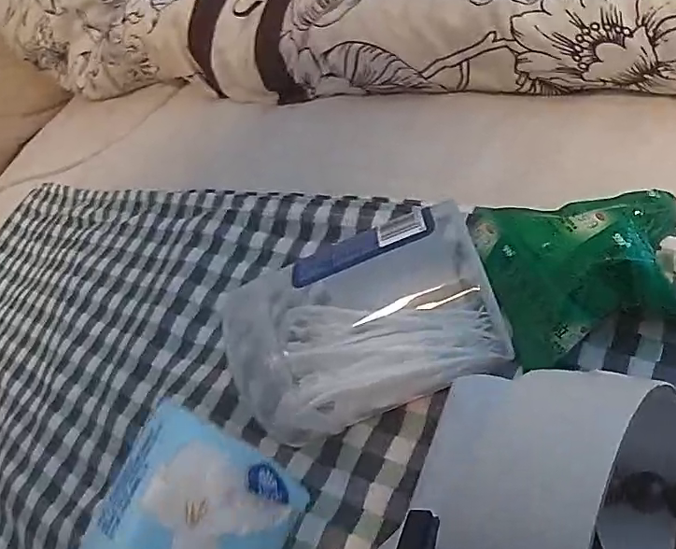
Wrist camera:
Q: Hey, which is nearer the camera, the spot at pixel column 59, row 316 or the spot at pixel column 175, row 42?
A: the spot at pixel column 59, row 316
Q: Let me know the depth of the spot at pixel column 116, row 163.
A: around 50.8 centimeters
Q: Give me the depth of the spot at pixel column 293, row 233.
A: around 29.7 centimeters
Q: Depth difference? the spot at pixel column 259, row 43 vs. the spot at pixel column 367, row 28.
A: around 8.2 centimeters
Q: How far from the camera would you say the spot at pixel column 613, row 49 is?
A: around 25.1 centimeters
